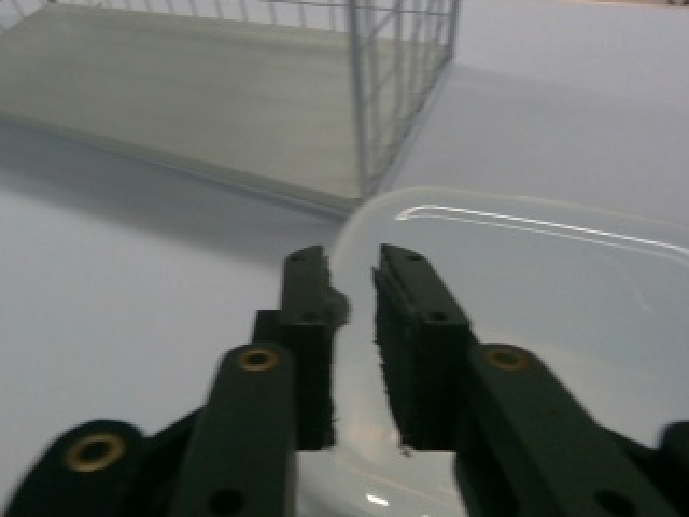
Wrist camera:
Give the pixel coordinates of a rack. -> 179,98
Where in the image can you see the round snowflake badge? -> I don't see any round snowflake badge in this image.
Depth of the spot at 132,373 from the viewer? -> Depth: 20.5 cm.
